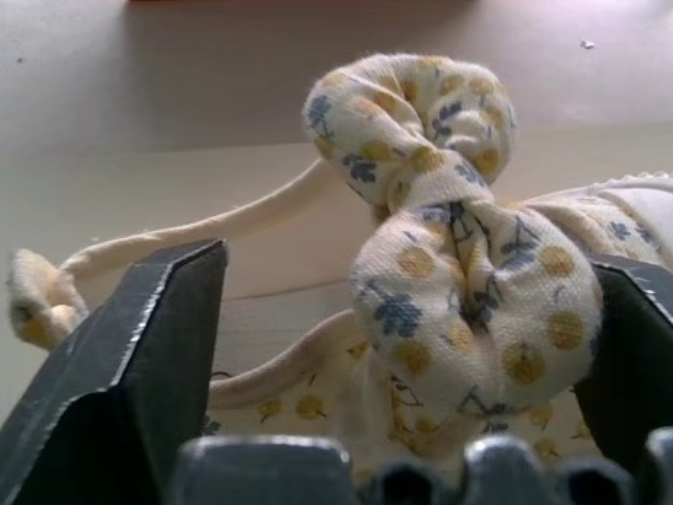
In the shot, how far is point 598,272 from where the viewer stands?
8.4cm

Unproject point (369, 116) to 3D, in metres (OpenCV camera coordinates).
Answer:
(0.006, -0.024, 0.101)

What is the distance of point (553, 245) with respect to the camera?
82 millimetres

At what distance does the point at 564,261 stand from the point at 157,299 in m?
0.06

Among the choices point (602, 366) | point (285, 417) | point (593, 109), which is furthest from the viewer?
point (593, 109)

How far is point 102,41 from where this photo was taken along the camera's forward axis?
0.27m

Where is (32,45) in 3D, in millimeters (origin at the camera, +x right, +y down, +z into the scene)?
(-143, -97, 264)

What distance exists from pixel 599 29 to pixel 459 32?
0.07m

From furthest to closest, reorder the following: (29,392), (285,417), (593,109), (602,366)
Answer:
(593,109) → (285,417) → (602,366) → (29,392)

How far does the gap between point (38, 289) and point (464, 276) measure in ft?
0.27

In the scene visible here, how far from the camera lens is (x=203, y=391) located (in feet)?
0.28

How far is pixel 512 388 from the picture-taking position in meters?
0.07

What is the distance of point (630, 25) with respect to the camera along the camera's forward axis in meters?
0.28

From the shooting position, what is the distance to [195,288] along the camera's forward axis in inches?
3.35

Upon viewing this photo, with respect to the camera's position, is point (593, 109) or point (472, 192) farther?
point (593, 109)

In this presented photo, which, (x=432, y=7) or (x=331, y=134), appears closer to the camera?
(x=331, y=134)

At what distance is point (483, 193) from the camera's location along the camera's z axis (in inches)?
3.55

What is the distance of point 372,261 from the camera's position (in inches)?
3.16

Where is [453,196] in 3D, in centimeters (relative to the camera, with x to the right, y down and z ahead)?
(1.8, -0.9, 8.9)

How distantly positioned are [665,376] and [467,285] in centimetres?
2.7

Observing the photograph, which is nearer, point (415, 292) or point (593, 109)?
point (415, 292)

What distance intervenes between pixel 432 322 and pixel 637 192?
0.08 metres
